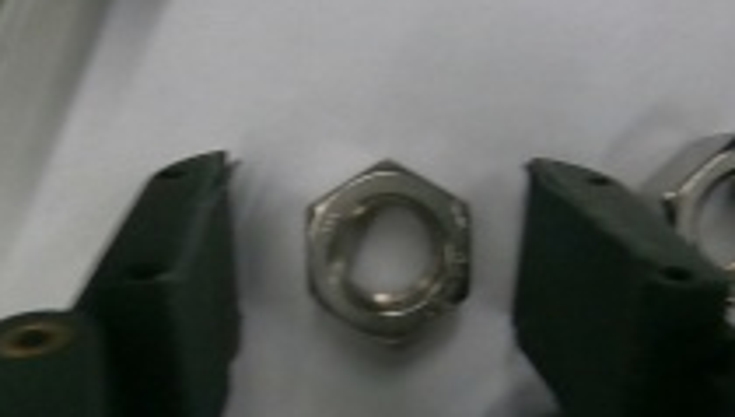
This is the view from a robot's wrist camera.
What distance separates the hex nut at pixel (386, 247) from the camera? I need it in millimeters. 107 mm
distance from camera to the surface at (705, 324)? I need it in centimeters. 7.2 cm
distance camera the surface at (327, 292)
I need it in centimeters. 9.6 cm
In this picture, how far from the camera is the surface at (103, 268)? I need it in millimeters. 75 mm
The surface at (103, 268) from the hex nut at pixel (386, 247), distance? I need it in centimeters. 4.3 cm
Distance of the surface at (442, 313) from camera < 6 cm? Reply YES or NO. NO
